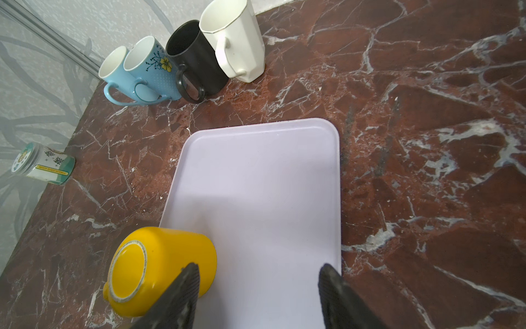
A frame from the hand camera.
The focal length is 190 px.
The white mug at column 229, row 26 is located 28.7 cm from the end effector's fingertips.
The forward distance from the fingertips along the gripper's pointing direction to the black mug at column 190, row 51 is 29.9 cm.
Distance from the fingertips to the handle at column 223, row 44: 27.4 cm.
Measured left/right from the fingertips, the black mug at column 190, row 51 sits 10.6 cm to the left.
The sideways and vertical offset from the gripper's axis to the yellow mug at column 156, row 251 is 9.8 cm to the left and 6.8 cm down.
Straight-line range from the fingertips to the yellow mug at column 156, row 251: 13.7 cm.
